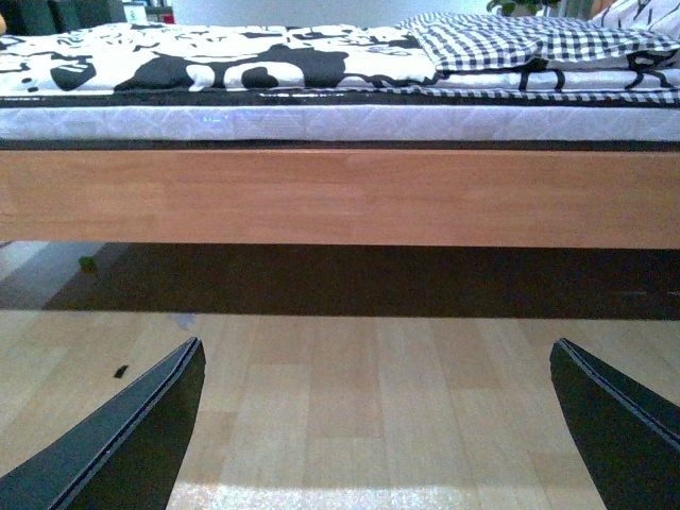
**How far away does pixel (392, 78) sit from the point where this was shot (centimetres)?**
69.1cm

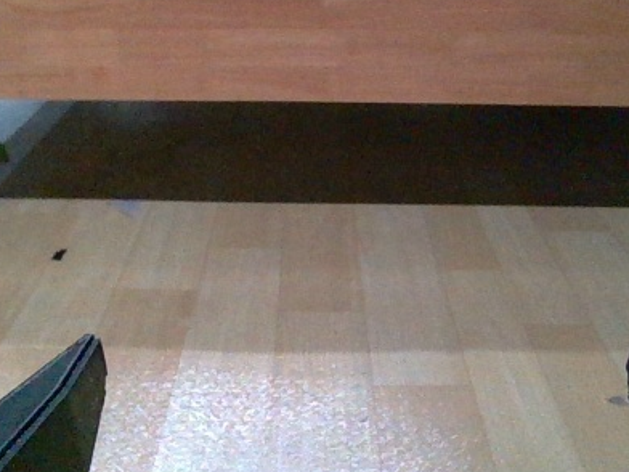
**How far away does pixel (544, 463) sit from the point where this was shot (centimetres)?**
74.6cm

